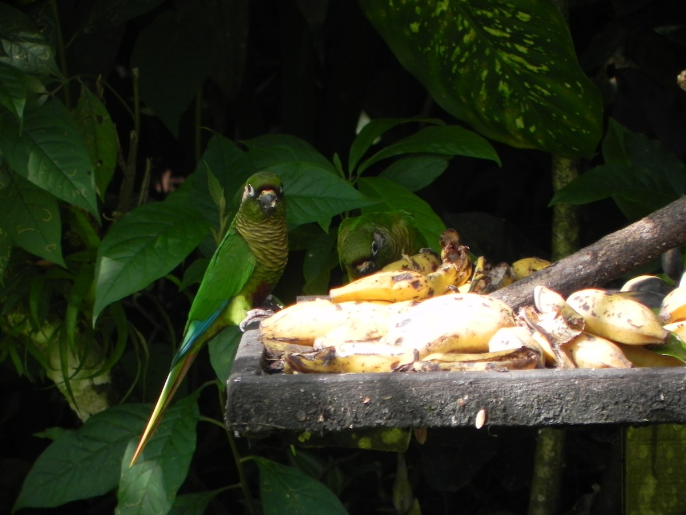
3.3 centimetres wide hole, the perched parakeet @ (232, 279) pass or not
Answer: no
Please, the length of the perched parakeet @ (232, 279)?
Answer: approx. 26.8 centimetres
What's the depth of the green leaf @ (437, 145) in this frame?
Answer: approx. 100.1 centimetres
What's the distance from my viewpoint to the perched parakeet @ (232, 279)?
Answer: approx. 96.9 centimetres
